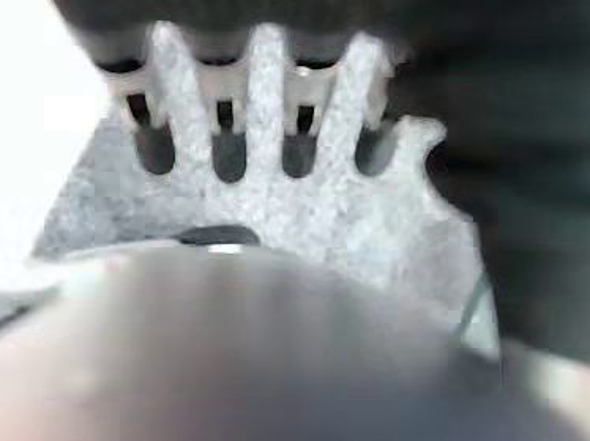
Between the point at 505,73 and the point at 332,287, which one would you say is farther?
the point at 332,287

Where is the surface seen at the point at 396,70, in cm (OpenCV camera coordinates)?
(1.4, -2.0, 7.3)

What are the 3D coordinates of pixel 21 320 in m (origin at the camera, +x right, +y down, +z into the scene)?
(-0.068, 0.025, 0.116)

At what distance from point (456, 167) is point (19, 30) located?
2.190 feet

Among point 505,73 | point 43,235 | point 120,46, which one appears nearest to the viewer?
point 505,73

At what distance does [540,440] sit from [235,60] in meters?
0.128

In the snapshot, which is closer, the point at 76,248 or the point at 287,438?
the point at 287,438

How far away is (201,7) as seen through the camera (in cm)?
10.8

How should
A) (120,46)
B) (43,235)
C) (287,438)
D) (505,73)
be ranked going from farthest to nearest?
(43,235) > (120,46) > (287,438) > (505,73)

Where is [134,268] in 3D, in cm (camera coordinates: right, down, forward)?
(-4.3, 1.3, 13.0)

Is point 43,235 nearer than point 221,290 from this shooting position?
No

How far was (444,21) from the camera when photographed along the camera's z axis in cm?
4.7

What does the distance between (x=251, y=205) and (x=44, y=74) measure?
29.7 cm

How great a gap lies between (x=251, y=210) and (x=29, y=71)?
316 mm

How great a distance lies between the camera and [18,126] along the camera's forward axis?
59.7 centimetres

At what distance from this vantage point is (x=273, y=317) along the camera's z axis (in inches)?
4.14

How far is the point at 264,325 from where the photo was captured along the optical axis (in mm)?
106

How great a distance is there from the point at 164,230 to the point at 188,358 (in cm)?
57.9

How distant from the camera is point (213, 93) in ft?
0.586

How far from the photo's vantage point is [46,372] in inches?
4.31

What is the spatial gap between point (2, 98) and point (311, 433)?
2.060 feet

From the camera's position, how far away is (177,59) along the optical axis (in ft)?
2.159

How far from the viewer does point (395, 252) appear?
0.776m
